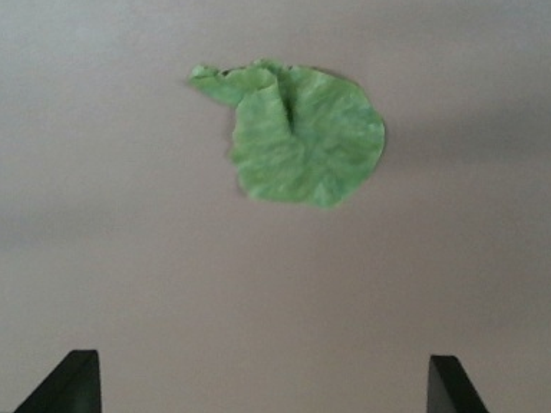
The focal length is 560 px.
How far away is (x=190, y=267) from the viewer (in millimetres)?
454

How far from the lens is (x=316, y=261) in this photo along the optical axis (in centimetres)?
45.2

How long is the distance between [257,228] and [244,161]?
0.185 feet

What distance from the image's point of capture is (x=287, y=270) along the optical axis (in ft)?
1.491

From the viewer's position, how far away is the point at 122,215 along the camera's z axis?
1.441 feet

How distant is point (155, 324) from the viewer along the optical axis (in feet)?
1.550

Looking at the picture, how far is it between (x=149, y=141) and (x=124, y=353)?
0.613 ft

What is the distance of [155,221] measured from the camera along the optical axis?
0.441 metres

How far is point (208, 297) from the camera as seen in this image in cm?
46.4

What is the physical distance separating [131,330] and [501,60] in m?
0.363

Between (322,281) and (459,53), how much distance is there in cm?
20.8

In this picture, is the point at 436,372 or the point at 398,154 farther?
the point at 398,154

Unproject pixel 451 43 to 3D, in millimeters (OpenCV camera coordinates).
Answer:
(128, -118, 391)

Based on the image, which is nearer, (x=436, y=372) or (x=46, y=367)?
(x=436, y=372)

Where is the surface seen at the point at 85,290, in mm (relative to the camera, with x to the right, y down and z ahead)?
(-154, 67, 462)

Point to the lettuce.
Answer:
(309,141)

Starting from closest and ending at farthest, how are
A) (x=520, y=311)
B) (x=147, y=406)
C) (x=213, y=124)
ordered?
(x=213, y=124)
(x=520, y=311)
(x=147, y=406)

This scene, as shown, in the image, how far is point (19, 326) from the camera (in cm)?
47.4
